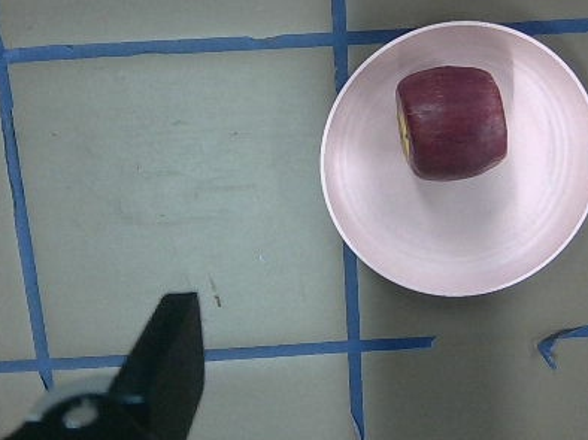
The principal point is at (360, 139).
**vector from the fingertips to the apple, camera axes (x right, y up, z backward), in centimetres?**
(4.5, 5.1, -26.9)

